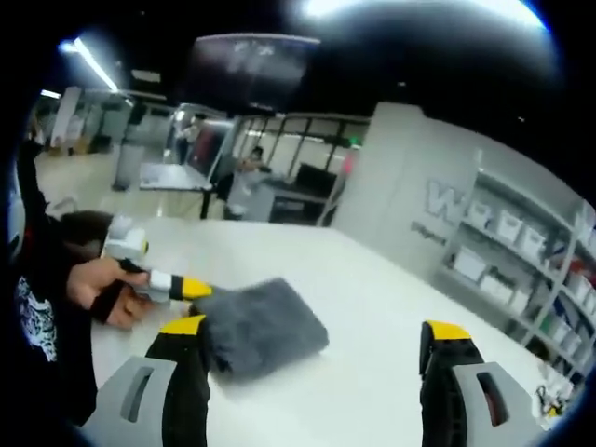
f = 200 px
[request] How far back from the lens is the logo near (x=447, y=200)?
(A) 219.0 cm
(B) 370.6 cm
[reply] A
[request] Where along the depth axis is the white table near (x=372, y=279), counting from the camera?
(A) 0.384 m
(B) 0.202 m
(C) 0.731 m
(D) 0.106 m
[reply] C
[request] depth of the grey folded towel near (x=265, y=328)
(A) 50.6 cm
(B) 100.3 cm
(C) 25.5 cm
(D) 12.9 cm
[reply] C
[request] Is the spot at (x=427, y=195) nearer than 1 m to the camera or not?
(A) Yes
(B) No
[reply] B
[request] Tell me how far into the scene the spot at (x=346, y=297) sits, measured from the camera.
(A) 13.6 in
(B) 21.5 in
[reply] B
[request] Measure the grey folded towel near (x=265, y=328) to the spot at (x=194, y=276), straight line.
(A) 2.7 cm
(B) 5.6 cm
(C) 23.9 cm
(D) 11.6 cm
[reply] C
